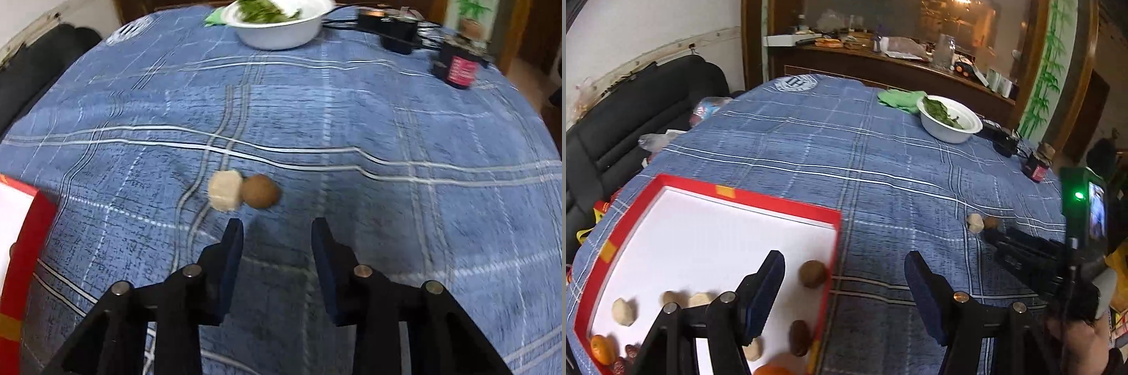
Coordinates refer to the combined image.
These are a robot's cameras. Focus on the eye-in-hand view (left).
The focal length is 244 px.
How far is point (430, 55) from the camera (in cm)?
26.0
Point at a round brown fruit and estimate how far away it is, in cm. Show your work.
Pixel: (259, 190)
Edges: (241, 185), (280, 199)
Size in the image = sqrt((280 - 241)**2 + (199 - 185)**2) = 41 px
Real size ~ 2.3 cm
Distance from the camera = focal length * real size / size in the image = 244 * 2.3 / 41 = 13.7 cm
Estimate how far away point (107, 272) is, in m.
0.12
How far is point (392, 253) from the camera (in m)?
0.12
